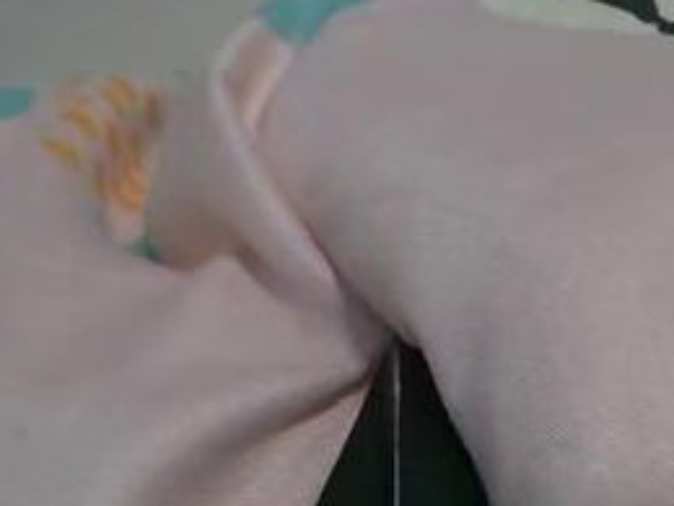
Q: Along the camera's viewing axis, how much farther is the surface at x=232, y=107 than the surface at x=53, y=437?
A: 2.9cm
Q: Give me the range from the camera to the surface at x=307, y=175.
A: 11.9cm
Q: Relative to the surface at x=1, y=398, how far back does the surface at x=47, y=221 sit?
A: 3.7cm
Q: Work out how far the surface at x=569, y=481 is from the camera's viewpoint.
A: 7.3cm
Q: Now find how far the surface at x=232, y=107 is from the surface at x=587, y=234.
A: 5.8cm
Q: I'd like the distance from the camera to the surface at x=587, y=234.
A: 8.8cm
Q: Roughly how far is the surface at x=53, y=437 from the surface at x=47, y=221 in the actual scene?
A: 5.1cm
